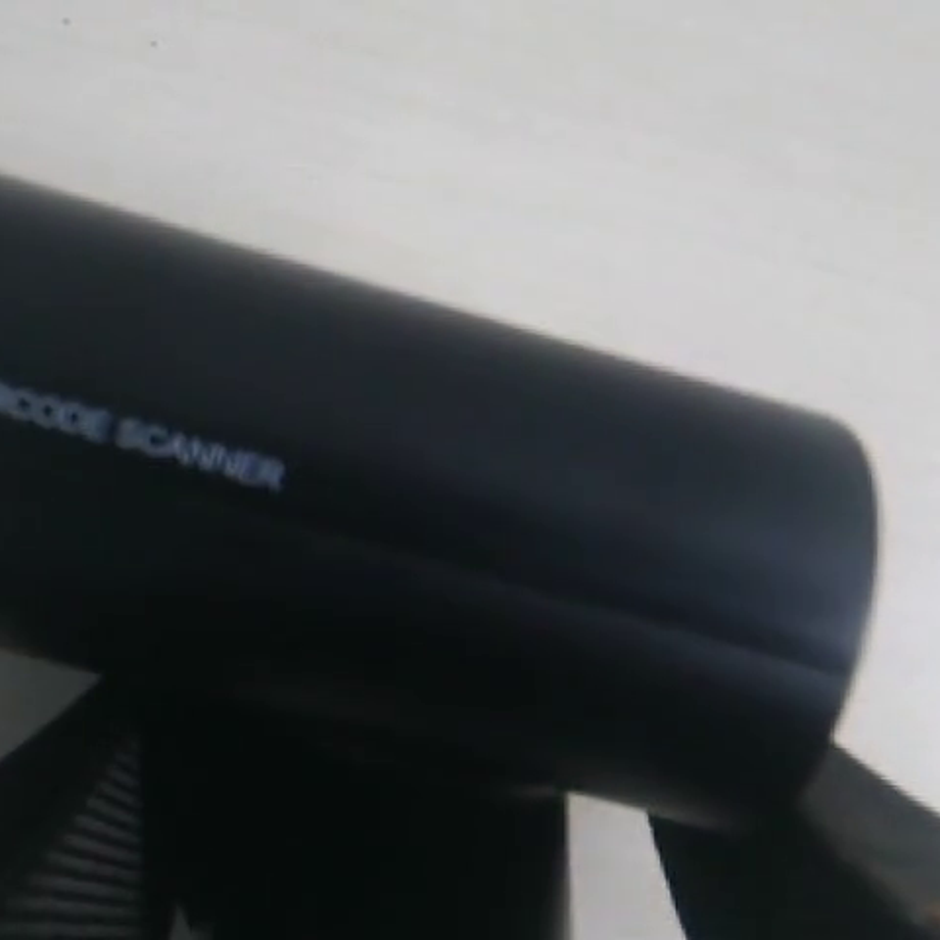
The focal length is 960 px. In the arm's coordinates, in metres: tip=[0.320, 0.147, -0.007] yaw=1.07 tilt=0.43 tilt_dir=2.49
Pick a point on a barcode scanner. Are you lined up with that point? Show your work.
Barcode scanner: pixel (331, 551)
Going straight down, the gripper lands at: (423, 675)
Offset right in the picture ≈ -0.013 m
Offset up in the picture ≈ 0.021 m
Picture right, in the arm's axes = (cos(yaw), sin(yaw)) = (cos(1.07), sin(1.07)) = (0.480, 0.877)
Picture up, in the arm's axes = (-sin(yaw), cos(yaw)) = (-0.877, 0.480)
Move = offset right * picture right + offset up * picture up = -0.013 * (0.480, 0.877) + 0.021 * (-0.877, 0.480) = (-0.025, -0.001) m
Goal = tip + move = (0.320, 0.147) + (-0.025, -0.001) = (0.295, 0.146) m
Distance to move = sqrt((-0.025)^2 + (-0.001)^2) = 0.025 m
Lined up (within 0.02 m)? 0.025 >= 0.02, so no
